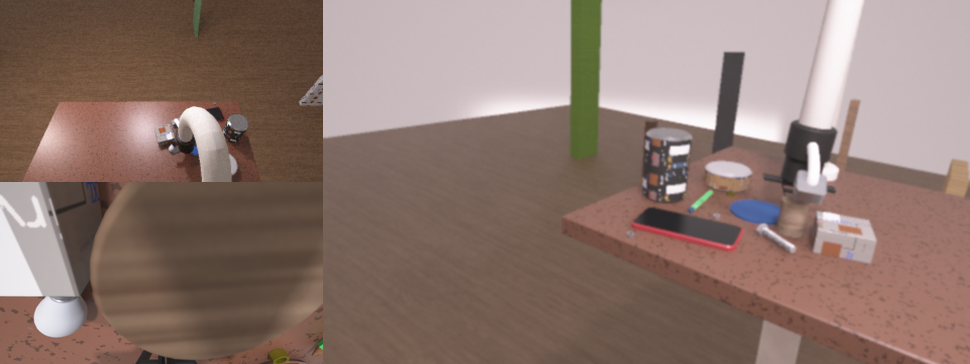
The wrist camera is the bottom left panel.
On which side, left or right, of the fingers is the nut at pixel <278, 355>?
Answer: right
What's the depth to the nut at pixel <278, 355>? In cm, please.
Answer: 12 cm
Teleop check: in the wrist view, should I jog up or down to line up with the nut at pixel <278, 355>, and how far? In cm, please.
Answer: down by 4 cm
